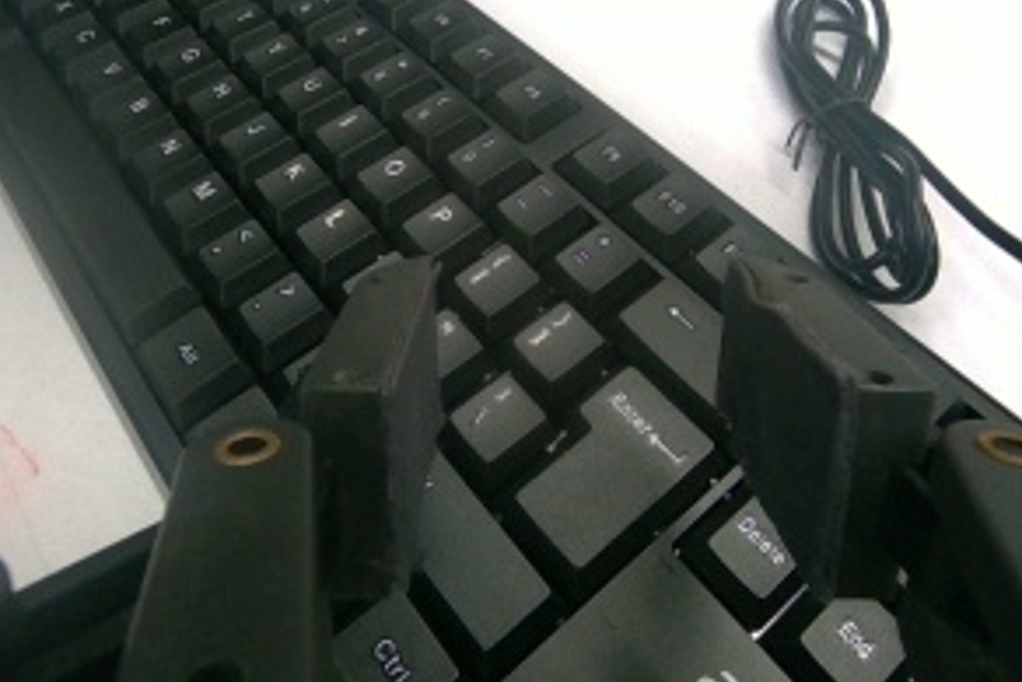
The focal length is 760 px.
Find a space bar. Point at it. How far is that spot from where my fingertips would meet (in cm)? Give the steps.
Where the fingertips would meet: pixel (573, 319), depth ≈ 11.2 cm
Space bar: pixel (145, 292), depth ≈ 16.1 cm
Ahead = object depth − fingertip depth = 16.1 − 11.2 = 4.9 cm
Right of the fingertips ≈ -8.7 cm
Down from the fingertips ≈ -0.3 cm
Total distance = √(ahead² + right² + down²) = √(4.9² + (-8.7)² + (-0.3)²) = 10.0 cm
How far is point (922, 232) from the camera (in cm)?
16.0
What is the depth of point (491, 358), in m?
0.148
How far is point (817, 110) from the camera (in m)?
0.204
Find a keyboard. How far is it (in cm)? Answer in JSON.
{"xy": [264, 120], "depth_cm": 18.7}
